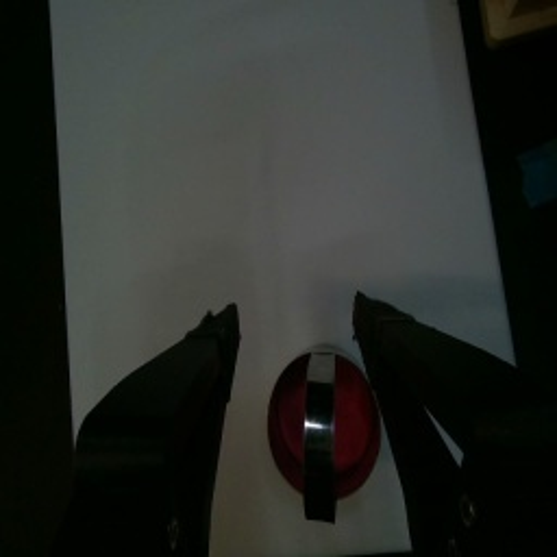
| the white cutting board @ (262,153) depth (from camera) | 207 millimetres |
| range the red dough disc @ (290,431) to the white cutting board @ (262,153) | 125 millimetres |
| the spot at pixel (347,503) depth (from camera) | 193 millimetres |
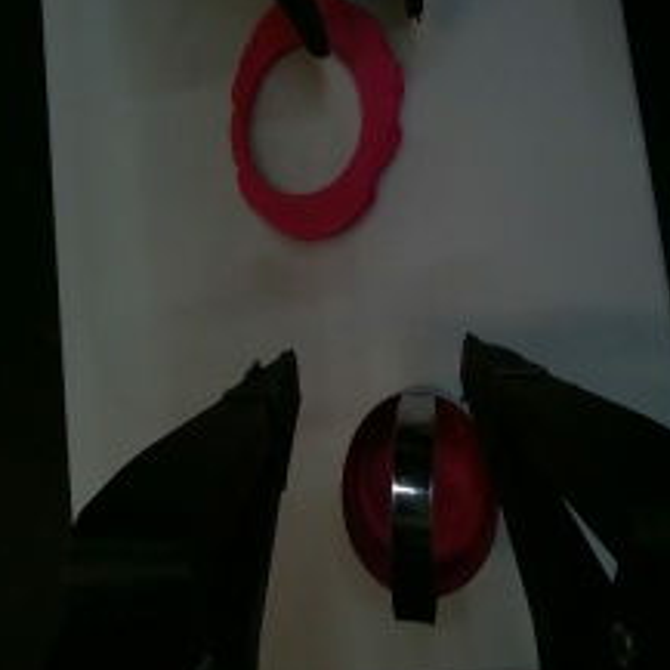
| the cutter @ (424,498) depth (from camera) | 153 millimetres |
| range the spot at pixel (186,344) to the cutter @ (424,498) | 121 millimetres |
| the spot at pixel (186,344) depth (from camera) | 219 millimetres |
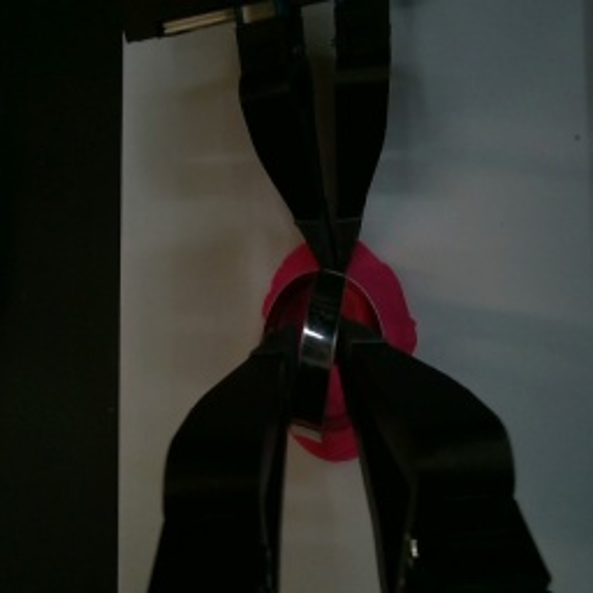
| the spot at pixel (513,515) depth (from camera) | 68 millimetres |
| range the spot at pixel (105,408) to the spot at pixel (499,272) | 216 millimetres |
| the spot at pixel (499,272) depth (from camera) | 181 millimetres |
